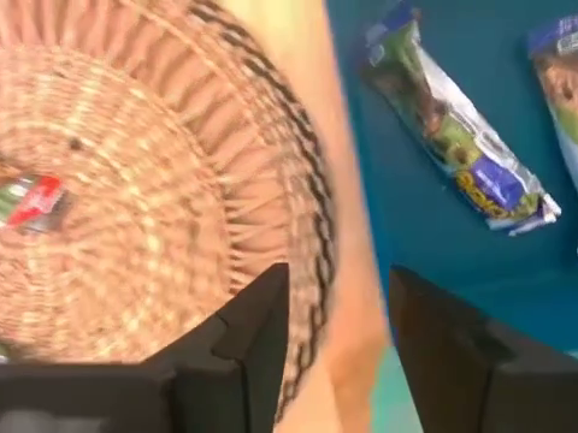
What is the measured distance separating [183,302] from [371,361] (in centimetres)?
12.2

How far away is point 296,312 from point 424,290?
15.9 centimetres

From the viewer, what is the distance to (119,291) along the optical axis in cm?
24.9

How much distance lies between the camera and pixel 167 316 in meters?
0.246

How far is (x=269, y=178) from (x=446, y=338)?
168 mm

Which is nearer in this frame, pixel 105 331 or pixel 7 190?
pixel 7 190

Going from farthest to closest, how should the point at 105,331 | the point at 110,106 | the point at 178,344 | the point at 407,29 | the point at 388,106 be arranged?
1. the point at 105,331
2. the point at 110,106
3. the point at 388,106
4. the point at 407,29
5. the point at 178,344

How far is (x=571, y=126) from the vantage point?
180 mm

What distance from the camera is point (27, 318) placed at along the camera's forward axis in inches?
10.32

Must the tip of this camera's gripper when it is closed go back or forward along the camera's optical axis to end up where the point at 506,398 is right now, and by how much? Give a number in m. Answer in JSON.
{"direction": "back", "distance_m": 0.058}

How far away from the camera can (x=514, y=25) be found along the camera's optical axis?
19.5 centimetres

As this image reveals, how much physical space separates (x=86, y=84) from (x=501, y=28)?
0.237 m

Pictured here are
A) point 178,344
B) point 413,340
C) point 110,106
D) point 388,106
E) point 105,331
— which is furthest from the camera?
point 105,331

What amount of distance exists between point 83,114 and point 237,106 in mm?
97

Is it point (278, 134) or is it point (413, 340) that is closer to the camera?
point (413, 340)

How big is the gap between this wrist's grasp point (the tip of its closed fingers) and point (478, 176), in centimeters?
11.4

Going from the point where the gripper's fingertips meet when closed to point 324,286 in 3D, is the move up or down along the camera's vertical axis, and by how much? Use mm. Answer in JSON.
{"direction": "down", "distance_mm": 24}

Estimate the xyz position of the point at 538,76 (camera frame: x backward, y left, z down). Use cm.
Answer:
(-18.7, -12.5, -7.0)

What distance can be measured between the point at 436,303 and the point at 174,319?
8.05 inches

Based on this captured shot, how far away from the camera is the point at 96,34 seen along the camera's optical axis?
22.9 cm

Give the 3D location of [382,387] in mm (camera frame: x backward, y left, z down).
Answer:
(-236, -58, 105)

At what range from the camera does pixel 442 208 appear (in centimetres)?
21.5

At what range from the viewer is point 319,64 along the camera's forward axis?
0.704ft

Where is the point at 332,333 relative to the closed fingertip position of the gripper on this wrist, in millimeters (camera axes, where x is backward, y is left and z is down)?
(-128, -13, 54)

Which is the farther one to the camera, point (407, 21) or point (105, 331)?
point (105, 331)

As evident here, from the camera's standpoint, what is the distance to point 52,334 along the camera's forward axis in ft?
0.856

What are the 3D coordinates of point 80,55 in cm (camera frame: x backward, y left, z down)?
(-23.2, 12.5, -9.6)
